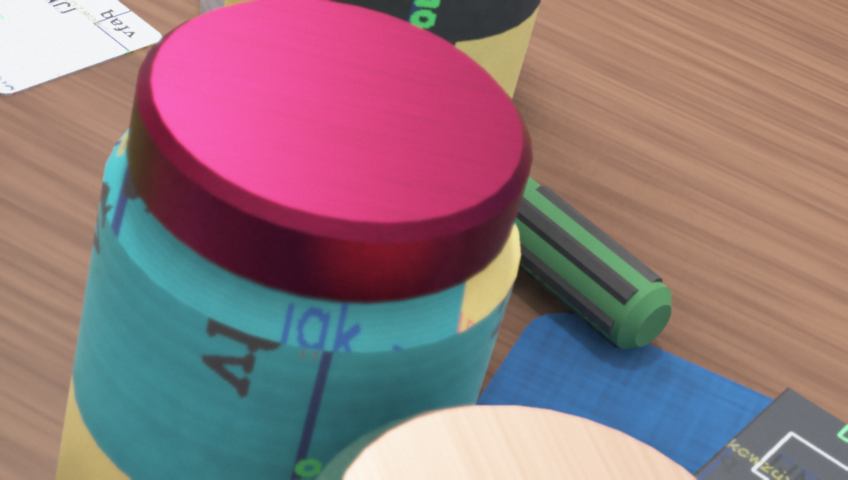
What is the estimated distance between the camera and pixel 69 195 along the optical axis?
1.671 feet

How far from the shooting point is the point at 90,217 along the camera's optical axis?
50.5 cm

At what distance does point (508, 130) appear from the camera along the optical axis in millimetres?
319

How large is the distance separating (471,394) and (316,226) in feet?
0.167

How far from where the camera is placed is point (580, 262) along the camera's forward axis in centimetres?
50.2

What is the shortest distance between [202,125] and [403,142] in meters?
0.029

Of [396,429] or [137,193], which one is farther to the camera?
[137,193]

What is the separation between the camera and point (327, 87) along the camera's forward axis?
1.042ft

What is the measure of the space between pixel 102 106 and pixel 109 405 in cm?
22.6

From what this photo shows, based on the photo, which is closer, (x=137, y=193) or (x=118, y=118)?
(x=137, y=193)

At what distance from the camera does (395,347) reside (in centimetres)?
30.5

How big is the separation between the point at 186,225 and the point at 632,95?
12.38 inches

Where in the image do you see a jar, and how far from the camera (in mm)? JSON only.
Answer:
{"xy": [292, 245], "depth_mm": 294}

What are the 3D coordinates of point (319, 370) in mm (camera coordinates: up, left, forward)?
(-18, 15, 304)

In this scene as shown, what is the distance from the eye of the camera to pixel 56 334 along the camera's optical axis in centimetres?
47.0

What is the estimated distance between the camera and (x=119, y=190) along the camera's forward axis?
31.7 centimetres

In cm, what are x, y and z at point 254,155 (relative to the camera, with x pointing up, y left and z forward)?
(1.2, 2.4, 30.0)

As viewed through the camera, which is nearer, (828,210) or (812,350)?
(812,350)
